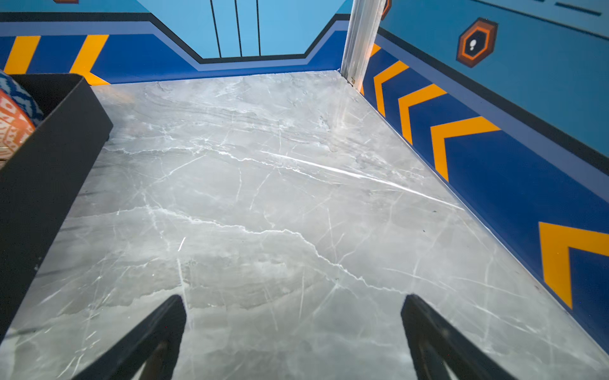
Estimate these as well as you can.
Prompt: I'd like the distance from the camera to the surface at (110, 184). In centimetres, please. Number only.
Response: 21.3

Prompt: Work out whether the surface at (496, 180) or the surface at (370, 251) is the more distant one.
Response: surface at (496, 180)

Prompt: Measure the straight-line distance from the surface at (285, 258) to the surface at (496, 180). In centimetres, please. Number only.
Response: 26.7

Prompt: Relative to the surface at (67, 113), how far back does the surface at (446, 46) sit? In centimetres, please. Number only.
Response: 10.4

